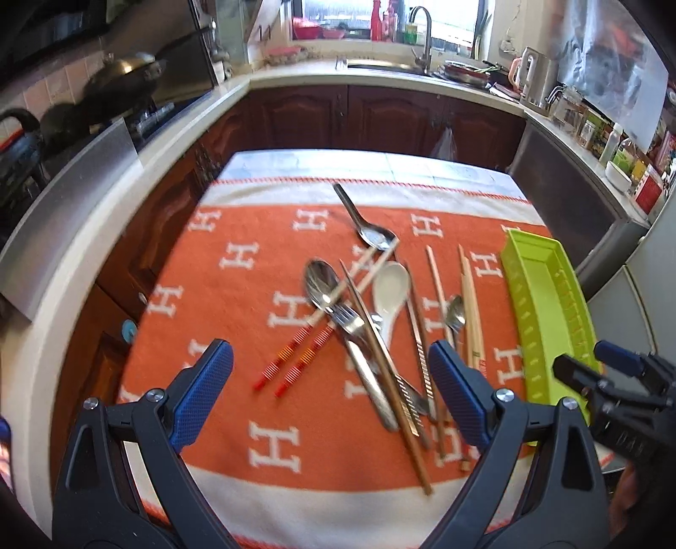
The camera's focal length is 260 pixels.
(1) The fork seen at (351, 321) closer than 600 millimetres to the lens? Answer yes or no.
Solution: yes
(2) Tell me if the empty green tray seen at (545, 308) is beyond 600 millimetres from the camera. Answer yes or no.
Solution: no
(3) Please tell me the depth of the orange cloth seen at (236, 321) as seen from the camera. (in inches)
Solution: 10.8 inches
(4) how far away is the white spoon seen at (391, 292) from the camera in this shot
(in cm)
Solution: 28.1 centimetres
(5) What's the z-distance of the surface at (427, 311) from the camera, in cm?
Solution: 28.3 centimetres
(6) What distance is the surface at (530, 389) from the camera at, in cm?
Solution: 20.0 centimetres
